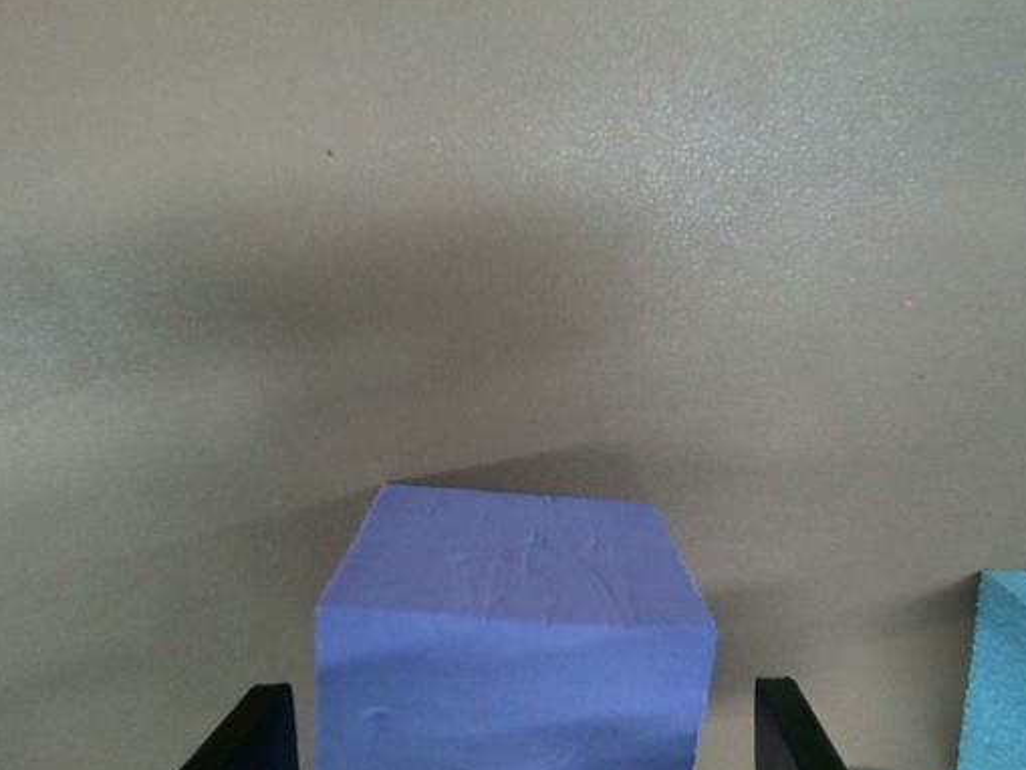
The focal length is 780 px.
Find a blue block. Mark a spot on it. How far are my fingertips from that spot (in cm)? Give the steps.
Where the fingertips would meet: at (526, 694), depth ~ 16.4 cm
Blue block: at (517, 644), depth ~ 11.5 cm
Forward = object depth - fingertip depth = 11.5 - 16.4 = -4.9 cm
Right of the fingertips ~ 0.2 cm
Down from the fingertips ~ -2.5 cm
Distance = sqrt(forward**2 + right**2 + down**2) = sqrt((-4.9)**2 + 0.2**2 + (-2.5)**2) = 5.5 cm
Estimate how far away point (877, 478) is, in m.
0.174
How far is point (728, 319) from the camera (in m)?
0.165
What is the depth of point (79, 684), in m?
0.174
